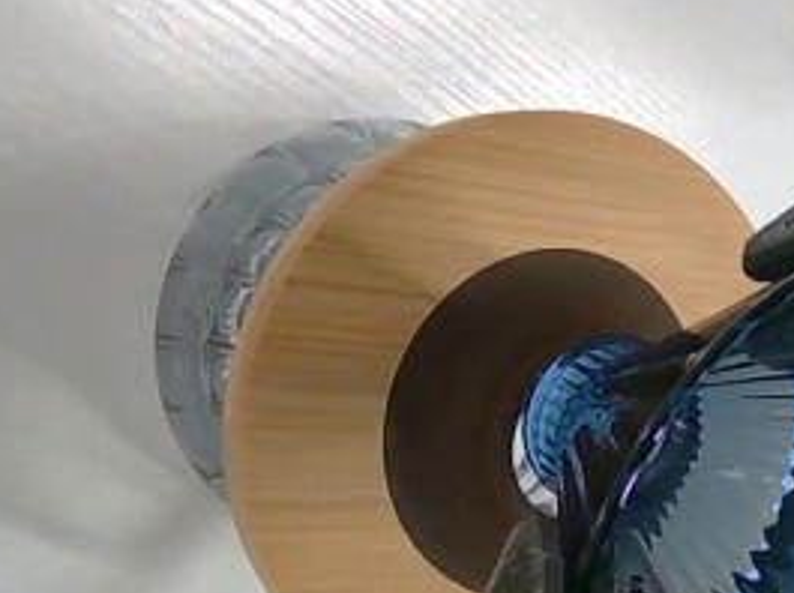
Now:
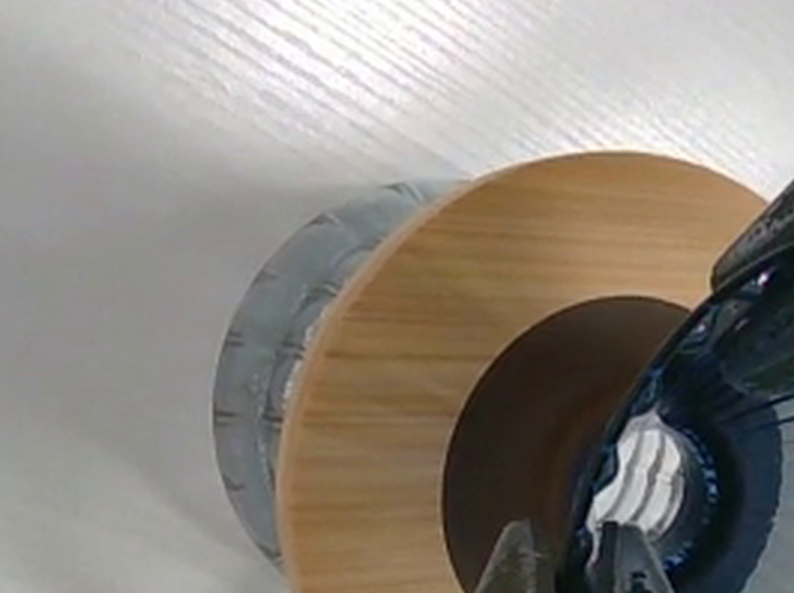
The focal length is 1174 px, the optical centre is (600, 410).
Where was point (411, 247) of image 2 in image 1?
[366, 192]
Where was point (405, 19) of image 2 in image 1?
out of view
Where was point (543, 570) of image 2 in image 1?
on the gripper
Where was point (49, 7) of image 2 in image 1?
out of view
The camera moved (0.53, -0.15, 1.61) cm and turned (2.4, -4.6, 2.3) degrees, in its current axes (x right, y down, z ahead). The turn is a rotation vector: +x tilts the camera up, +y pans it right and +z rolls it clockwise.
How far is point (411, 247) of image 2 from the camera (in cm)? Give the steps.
Match in image 1: (366, 192)
Lens distortion: small
With the camera's turn undone = (366, 192) rotated by (-2.4, 4.6, -2.3) degrees = (456, 252)
Parallax in x = 456 − 411 = 45 px
Pixels from centre = 456 − 600 = -144 px
Depth = (focal length × move right − pixels from centre × move ahead) ÷ parallax = (1174 × 0.53 − (-144) × 1.61) ÷ 45 = (622.22 − (-231.84)) ÷ 45 = 854.06 ÷ 45 = 19.0 cm
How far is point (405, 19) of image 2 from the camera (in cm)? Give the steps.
Match in image 1: out of view, so can't triangulate
Depth ≈ 28.6 cm
